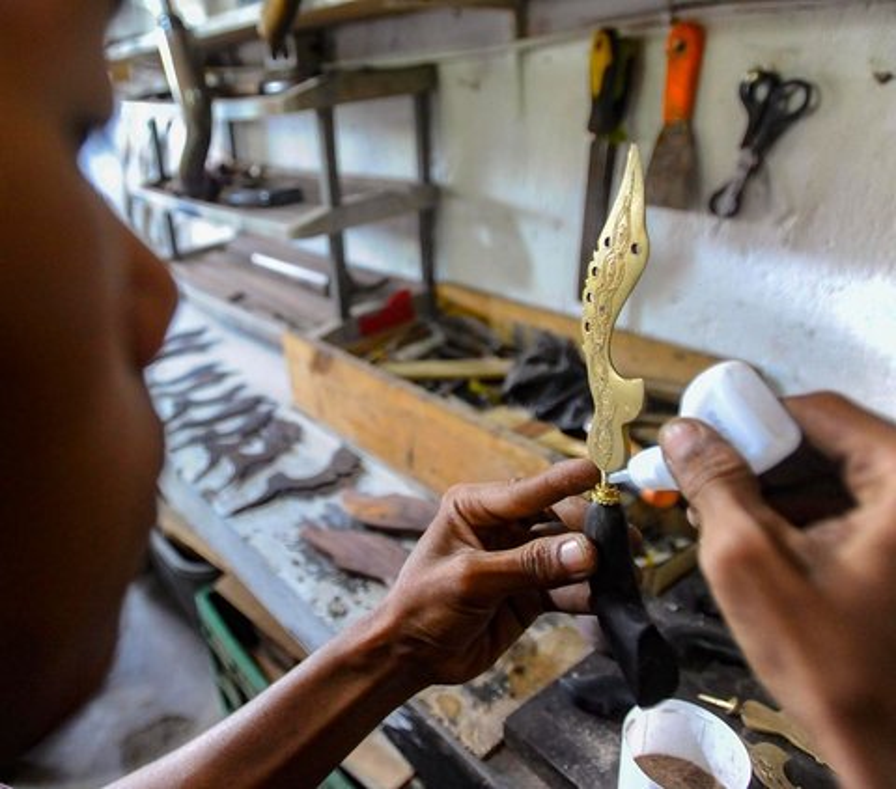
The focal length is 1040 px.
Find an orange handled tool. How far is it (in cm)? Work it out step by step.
Location: (678, 122)
Opposite edges: (669, 207), (687, 23)
Apparent size = sqrt((687 - 669)^2 + (207 - 23)^2) = 185 px
True size: about 21.0 cm
Distance = focal length * true size / apparent size = 1040 * 21.0 / 185 = 118.1 cm
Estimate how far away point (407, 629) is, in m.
0.84
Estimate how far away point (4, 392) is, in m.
0.52
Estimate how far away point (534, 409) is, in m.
1.23
